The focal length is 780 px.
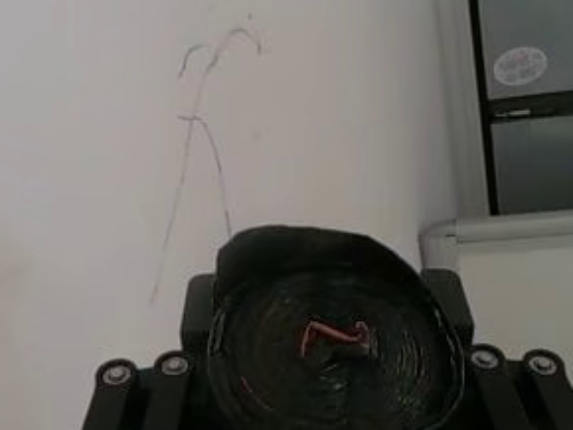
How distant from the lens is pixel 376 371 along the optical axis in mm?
142

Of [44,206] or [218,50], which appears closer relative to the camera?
[44,206]

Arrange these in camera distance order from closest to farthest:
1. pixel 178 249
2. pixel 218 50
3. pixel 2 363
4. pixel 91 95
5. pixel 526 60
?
pixel 2 363, pixel 91 95, pixel 178 249, pixel 218 50, pixel 526 60

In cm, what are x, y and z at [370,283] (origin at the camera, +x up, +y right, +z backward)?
(-1.4, 1.7, -15.7)

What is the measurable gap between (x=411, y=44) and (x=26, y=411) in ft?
2.656

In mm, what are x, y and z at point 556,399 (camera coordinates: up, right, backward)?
(-34, 50, -141)

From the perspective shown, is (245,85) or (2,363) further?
(245,85)

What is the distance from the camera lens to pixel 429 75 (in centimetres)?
111.0

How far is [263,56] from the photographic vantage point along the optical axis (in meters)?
0.455

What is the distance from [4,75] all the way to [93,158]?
0.052m

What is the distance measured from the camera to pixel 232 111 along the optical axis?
0.407m

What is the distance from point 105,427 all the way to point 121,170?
174 millimetres

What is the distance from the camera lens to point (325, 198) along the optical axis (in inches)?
22.18

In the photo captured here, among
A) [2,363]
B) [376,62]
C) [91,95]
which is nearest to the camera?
[2,363]

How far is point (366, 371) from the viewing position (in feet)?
0.467

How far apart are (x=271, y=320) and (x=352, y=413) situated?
0.025 meters

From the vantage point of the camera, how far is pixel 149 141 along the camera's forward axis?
1.059 ft

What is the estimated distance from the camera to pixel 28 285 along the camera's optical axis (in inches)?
9.76

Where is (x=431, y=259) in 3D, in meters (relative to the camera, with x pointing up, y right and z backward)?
(-0.053, 0.172, -0.918)

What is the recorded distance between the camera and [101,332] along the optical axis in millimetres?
286

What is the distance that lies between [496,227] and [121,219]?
67.7cm

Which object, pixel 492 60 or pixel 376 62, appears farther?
pixel 492 60

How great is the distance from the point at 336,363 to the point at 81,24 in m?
0.185
